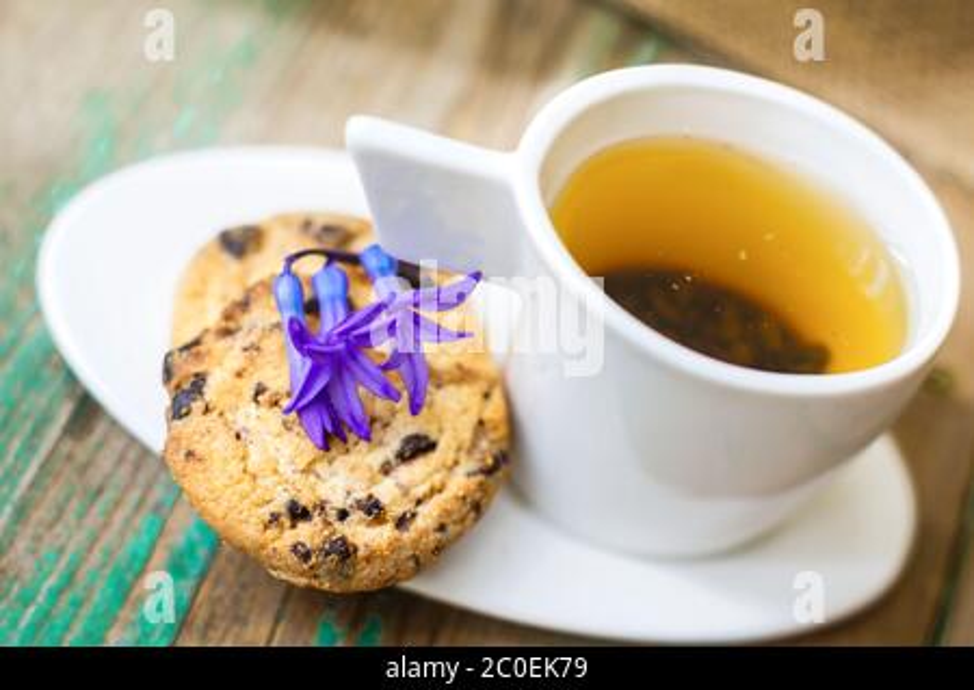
- Which of the white saucer at <511, 543> or the teacup rim at <665, 345> is the shorter distance from the camera?
- Between the white saucer at <511, 543> and the teacup rim at <665, 345>, the one more in the foreground is the teacup rim.
- Measure the straight-line distance from the spot at <687, 81> to the chocolate chip cookie at <306, 481>. (in m)
- The estimated distance from the chocolate chip cookie at <306, 481> to the spot at <687, 81> is 0.103 metres.
- Quick one: depth of the purple hyacinth flower at <330, 357> (m)?
- The purple hyacinth flower at <330, 357> has a depth from the camera of 0.365 metres.
